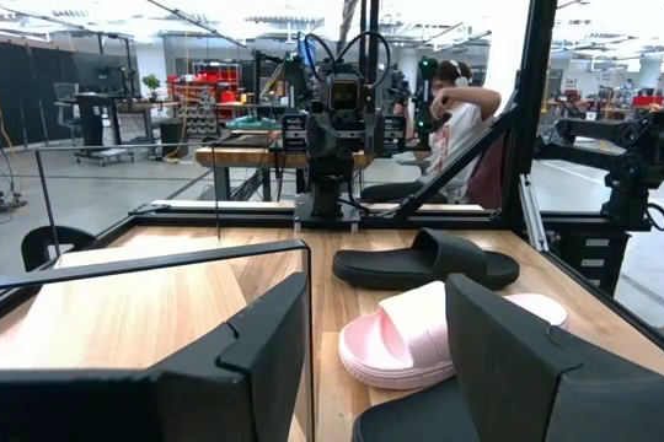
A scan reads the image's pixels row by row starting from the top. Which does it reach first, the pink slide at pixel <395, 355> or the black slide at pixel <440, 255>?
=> The black slide.
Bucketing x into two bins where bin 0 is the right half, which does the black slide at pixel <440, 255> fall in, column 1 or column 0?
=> Column 0.
